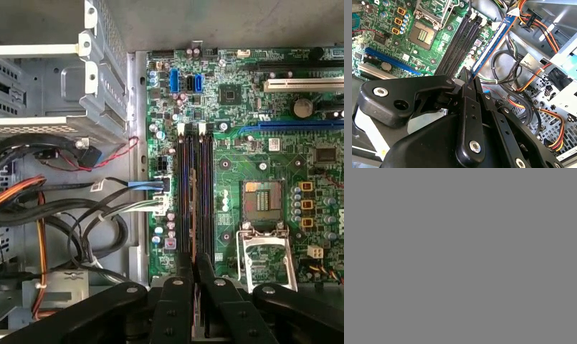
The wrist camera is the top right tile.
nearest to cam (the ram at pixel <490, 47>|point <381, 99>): point <381, 99>
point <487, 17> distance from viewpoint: 240 mm
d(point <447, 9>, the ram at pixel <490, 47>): 122 mm
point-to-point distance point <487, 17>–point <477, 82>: 150 mm
